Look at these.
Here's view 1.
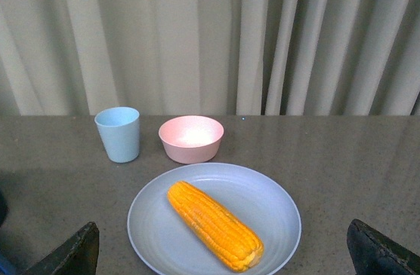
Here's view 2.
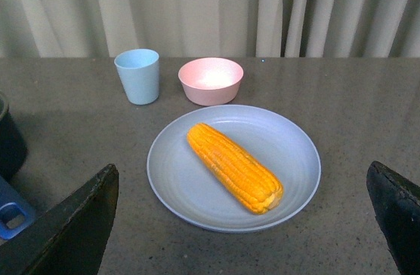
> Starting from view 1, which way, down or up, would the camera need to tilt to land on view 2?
Down.
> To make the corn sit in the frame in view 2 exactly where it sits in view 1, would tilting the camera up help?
Yes.
